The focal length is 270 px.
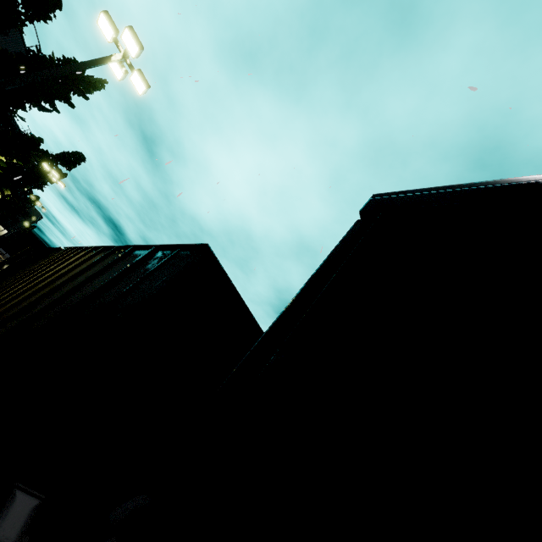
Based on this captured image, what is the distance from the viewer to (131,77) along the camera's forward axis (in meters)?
10.4

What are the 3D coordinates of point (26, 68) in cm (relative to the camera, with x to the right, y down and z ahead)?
(-1473, -1223, 1634)

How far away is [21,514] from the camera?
2.11 meters

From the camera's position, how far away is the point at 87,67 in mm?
9258

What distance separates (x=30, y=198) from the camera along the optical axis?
212 feet

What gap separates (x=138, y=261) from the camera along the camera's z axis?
423cm

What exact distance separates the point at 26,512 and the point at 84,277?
403 centimetres

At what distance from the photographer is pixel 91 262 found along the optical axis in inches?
228

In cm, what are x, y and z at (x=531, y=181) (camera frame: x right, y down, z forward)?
(147, -51, 153)

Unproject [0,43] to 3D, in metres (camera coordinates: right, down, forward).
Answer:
(-20.56, -17.28, 20.59)

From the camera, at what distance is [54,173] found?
83.7ft

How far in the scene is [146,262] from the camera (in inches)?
164

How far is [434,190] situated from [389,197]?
30cm

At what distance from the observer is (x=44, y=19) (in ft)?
44.2
